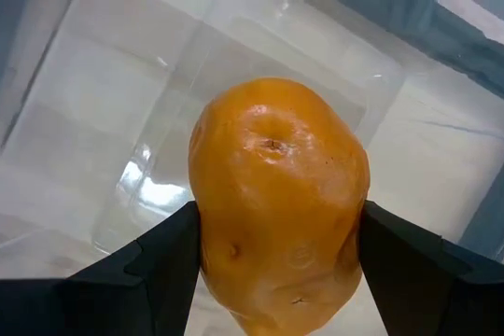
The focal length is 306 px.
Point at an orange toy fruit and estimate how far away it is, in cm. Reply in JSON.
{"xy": [277, 206], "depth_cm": 8.6}
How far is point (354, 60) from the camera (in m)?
0.20
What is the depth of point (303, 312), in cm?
10.1
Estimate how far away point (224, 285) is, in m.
0.10
